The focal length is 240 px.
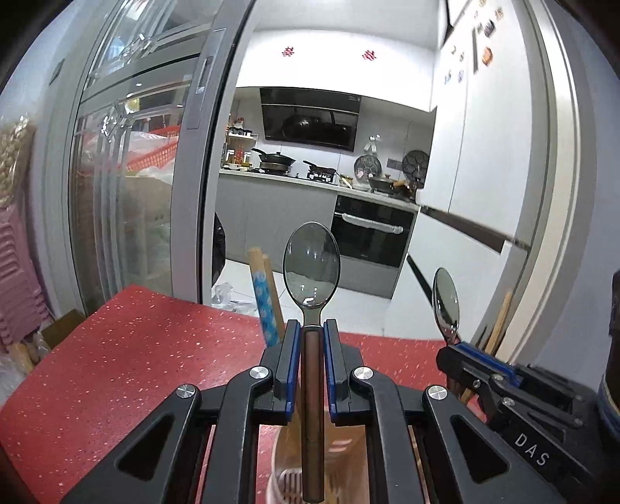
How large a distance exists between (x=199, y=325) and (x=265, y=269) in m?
0.327

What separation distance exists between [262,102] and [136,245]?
1.942 metres

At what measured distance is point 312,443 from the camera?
2.94 inches

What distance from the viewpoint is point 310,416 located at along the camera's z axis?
84 mm

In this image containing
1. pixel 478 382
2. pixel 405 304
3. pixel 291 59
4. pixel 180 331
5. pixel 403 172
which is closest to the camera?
pixel 478 382

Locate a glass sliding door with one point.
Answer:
(128,194)

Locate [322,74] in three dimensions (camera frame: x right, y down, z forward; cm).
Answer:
(8.0, -156.7, 150.7)

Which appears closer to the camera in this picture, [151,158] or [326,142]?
[151,158]

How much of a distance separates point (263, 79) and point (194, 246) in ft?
6.561

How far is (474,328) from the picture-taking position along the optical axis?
46.1 centimetres

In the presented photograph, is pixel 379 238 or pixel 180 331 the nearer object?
pixel 180 331

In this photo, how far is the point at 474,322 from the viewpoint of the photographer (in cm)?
46.6

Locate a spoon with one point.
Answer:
(312, 268)

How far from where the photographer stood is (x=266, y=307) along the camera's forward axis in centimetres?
12.6

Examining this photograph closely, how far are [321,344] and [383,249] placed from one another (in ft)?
5.782

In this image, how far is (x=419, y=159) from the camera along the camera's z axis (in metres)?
1.934

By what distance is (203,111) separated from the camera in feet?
1.063

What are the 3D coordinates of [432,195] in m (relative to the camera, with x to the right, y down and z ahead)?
(0.570, -0.331, 1.003)

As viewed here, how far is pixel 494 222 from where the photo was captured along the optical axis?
0.457 meters
